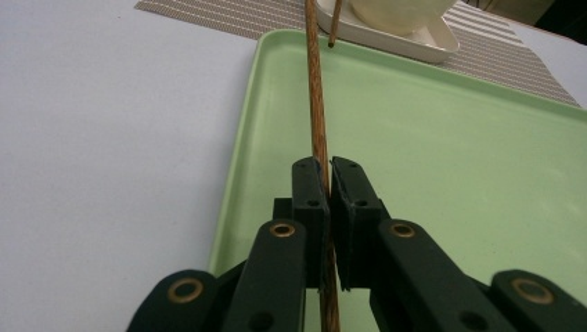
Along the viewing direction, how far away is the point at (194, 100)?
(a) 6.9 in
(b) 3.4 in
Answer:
(a) 6.9 in
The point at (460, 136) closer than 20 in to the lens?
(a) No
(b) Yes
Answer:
(b) Yes
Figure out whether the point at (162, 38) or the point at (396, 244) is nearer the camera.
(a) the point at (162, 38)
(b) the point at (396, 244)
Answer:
(b) the point at (396, 244)
